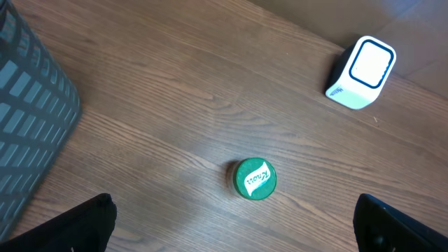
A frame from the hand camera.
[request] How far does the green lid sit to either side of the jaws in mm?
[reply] 46 mm right
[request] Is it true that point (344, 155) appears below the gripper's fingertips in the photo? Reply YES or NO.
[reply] NO
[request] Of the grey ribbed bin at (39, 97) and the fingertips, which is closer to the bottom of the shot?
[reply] the fingertips
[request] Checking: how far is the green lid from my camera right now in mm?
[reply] ~349 mm
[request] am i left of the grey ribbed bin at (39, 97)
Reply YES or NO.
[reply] NO
